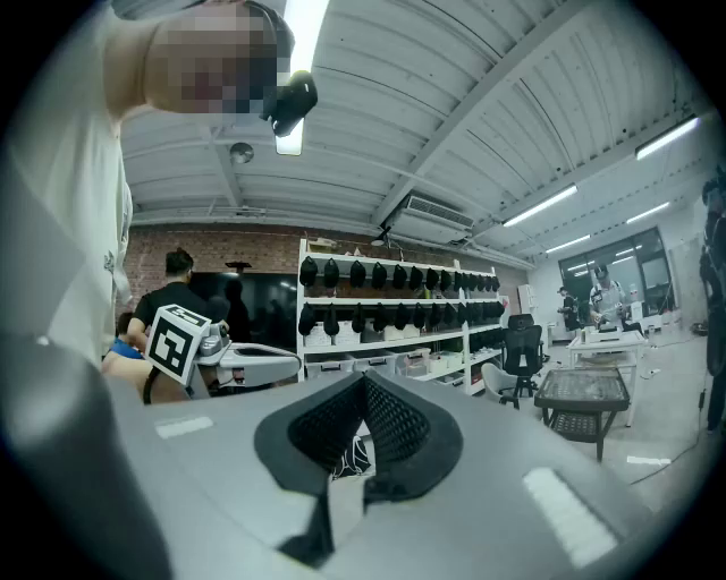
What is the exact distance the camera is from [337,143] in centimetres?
137.0

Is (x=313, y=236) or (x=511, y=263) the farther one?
(x=511, y=263)

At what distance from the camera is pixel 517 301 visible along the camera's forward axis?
3.757 m

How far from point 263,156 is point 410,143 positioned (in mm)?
1519

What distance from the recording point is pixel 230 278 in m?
1.405

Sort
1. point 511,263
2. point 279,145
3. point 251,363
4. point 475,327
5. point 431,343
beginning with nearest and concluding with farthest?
point 251,363, point 279,145, point 475,327, point 431,343, point 511,263

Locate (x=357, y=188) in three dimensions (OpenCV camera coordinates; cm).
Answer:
(-9.6, -129.3, 203.2)

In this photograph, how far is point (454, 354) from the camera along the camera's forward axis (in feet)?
6.360

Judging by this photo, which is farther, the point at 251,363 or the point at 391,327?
the point at 391,327

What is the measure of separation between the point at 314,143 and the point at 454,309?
237.2 centimetres

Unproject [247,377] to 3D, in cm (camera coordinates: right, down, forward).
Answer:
(-13.7, 10.5, 16.3)

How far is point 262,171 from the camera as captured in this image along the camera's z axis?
157.6 centimetres

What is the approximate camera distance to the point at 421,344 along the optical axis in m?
2.292

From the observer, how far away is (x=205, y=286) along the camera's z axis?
51.40 inches

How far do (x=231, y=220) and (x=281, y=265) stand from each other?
3.045 feet

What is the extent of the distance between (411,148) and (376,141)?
37.3 cm

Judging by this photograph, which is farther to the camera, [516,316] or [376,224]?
[376,224]

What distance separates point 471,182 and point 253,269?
9.798 feet

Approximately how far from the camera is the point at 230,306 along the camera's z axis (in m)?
1.364

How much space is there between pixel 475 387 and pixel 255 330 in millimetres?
2822

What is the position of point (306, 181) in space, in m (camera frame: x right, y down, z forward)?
(-0.721, -1.314, 1.850)

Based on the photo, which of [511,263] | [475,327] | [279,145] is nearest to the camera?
[279,145]

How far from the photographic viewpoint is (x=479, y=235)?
272.2cm
